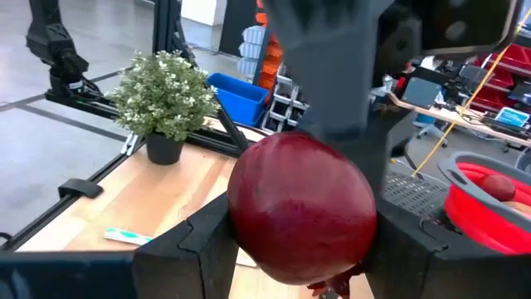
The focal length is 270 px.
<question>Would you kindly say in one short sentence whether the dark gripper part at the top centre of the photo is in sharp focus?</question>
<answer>No, the dark gripper part at the top centre looks blurry.</answer>
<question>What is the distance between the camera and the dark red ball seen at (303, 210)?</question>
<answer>6.8 cm.</answer>
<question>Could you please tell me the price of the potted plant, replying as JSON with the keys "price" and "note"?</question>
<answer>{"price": null, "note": "The price of the potted plant can't be told from the photo."}</answer>
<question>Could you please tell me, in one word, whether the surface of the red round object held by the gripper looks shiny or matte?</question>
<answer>Shiny</answer>
